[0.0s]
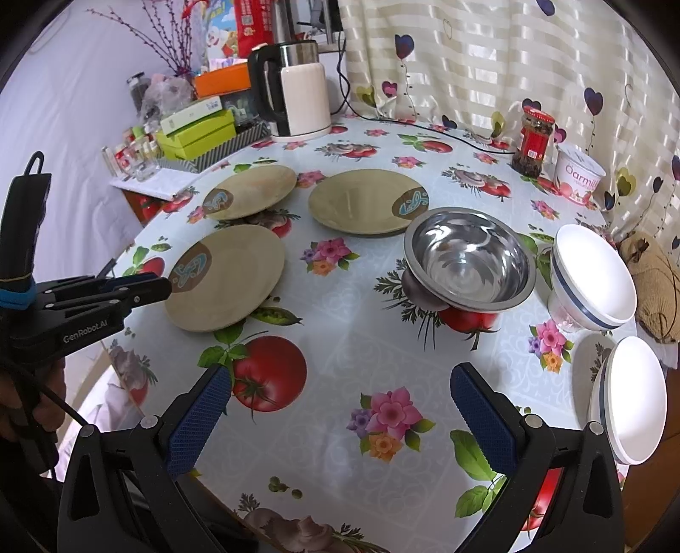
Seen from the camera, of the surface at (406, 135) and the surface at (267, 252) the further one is the surface at (406, 135).
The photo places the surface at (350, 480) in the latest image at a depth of 145 mm.
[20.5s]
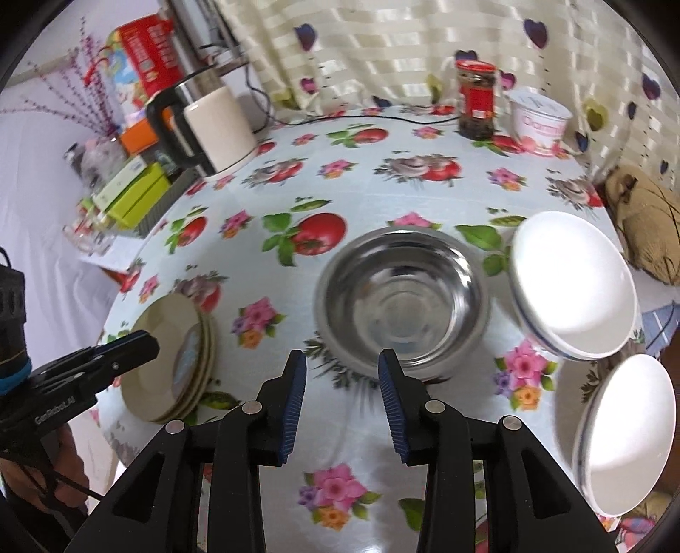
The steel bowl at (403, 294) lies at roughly 222 mm from the camera.
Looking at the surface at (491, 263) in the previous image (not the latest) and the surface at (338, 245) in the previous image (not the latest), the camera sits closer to the surface at (491, 263) in the previous image (not the latest).
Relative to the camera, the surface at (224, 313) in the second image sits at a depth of 266 mm.
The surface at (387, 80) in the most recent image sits 400 mm from the camera.
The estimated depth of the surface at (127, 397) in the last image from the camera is 204 mm.
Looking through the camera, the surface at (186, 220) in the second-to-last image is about 361 mm away.
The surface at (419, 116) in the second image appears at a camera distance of 421 mm.
